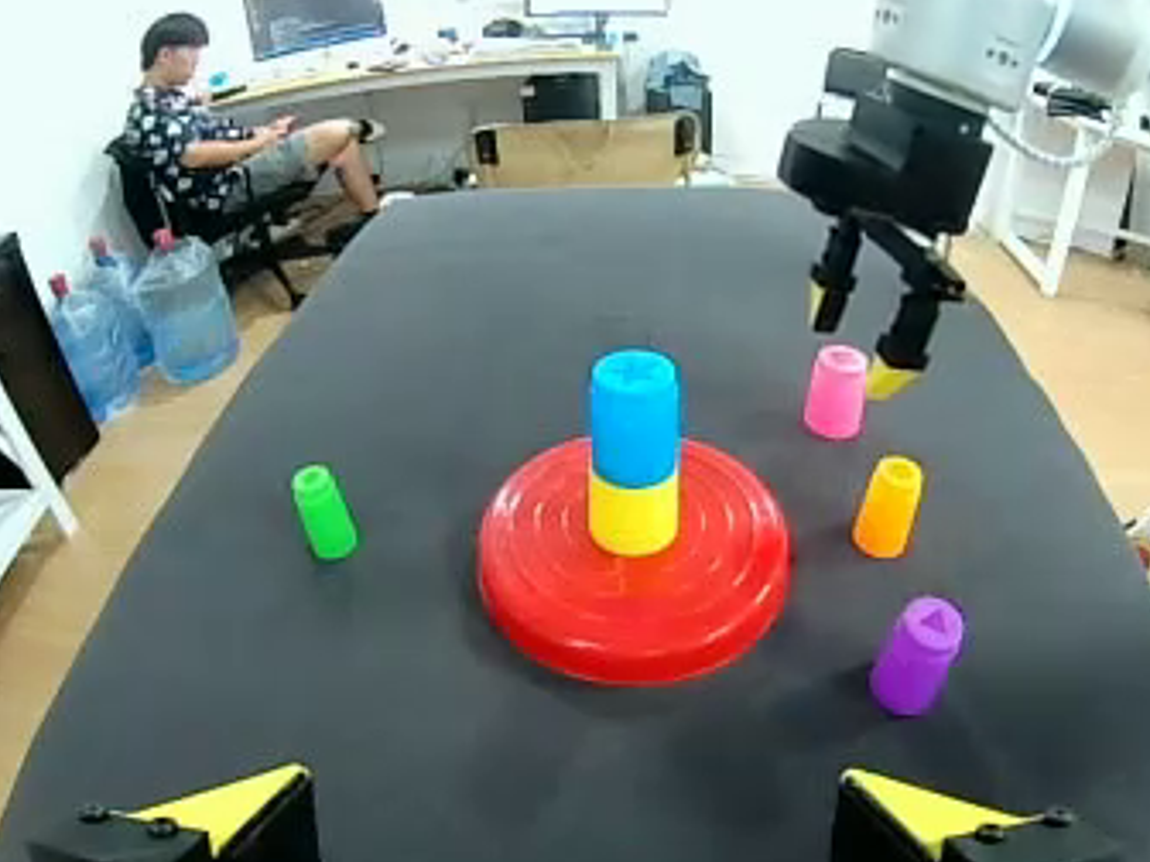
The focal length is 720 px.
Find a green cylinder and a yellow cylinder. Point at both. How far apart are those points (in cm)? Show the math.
Green cylinder: at (326, 528), depth ≈ 40.2 cm
Yellow cylinder: at (631, 518), depth ≈ 35.6 cm
Difference across the image ≈ 17.2 cm
Depth difference = 40.2 - 35.6 = 4.6 cm
Total distance = sqrt(difference across the image^2 + depth difference^2) = sqrt(17.2^2 + 4.6^2) = 17.8 cm
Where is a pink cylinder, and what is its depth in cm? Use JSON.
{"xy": [836, 374], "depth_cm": 44.5}
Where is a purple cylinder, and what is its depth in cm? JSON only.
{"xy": [922, 648], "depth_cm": 28.9}
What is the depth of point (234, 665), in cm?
36.0
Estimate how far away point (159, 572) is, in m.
0.41
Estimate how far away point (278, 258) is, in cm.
207.5
